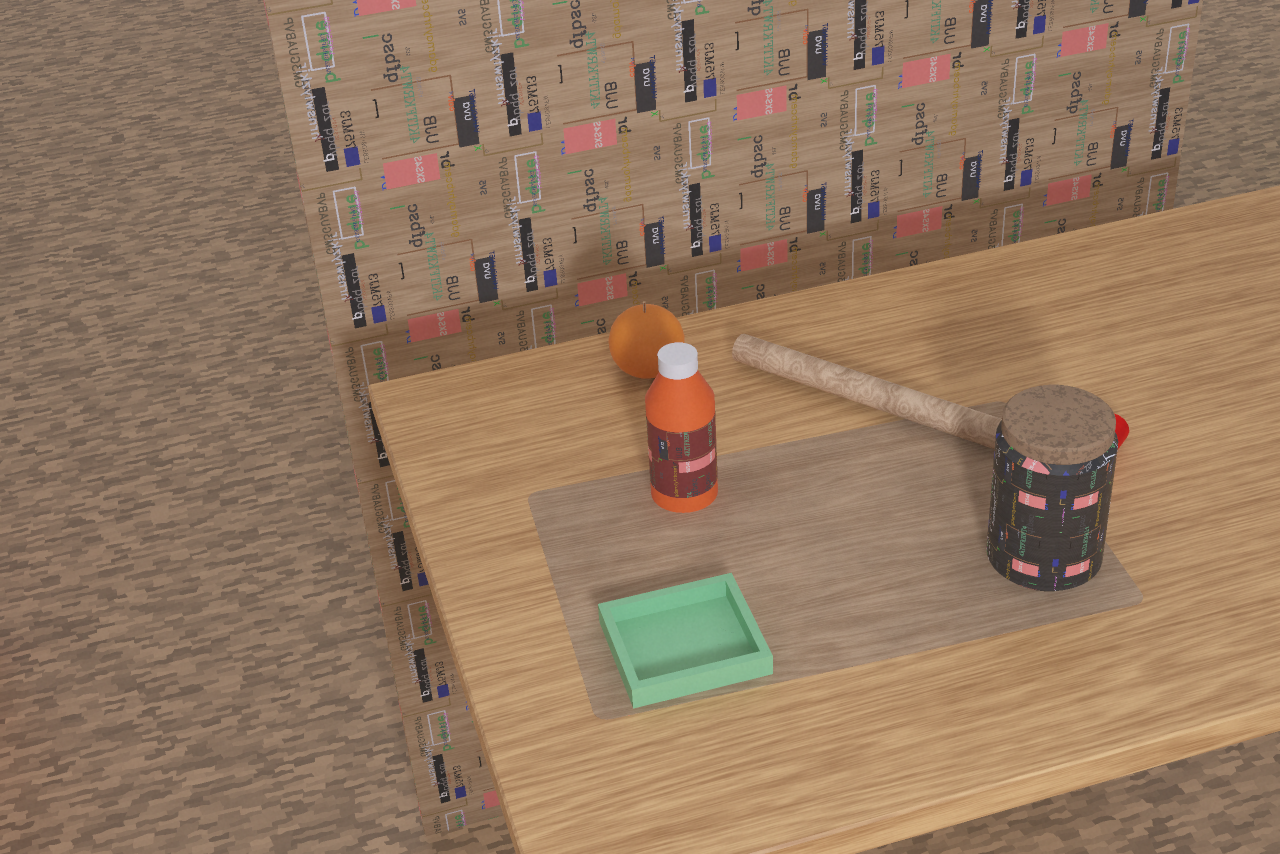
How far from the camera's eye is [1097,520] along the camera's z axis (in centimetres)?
128.0

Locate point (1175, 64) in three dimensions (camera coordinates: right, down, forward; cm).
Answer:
(58.3, -39.4, 195.3)

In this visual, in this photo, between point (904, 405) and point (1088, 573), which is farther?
point (904, 405)

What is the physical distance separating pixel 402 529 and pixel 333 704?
0.586 metres

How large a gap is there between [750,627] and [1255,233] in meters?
0.726

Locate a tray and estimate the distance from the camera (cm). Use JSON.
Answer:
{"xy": [684, 640], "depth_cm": 129.2}

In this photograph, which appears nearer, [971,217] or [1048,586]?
[1048,586]

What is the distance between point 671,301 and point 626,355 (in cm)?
41.7

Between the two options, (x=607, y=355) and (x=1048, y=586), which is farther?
(x=607, y=355)

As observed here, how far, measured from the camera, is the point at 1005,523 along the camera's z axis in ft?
4.247

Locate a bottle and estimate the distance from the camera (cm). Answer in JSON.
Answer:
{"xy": [681, 432], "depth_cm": 136.2}

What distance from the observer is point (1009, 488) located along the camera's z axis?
4.180 ft

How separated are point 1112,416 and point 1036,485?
73 mm

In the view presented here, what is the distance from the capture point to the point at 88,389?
10.292ft

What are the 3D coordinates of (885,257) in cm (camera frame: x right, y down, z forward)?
(27.2, -18.8, 198.5)

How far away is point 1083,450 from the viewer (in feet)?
4.052

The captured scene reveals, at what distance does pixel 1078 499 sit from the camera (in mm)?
1257

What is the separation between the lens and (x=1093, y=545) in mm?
1293

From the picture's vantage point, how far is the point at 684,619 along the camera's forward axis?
4.295 feet
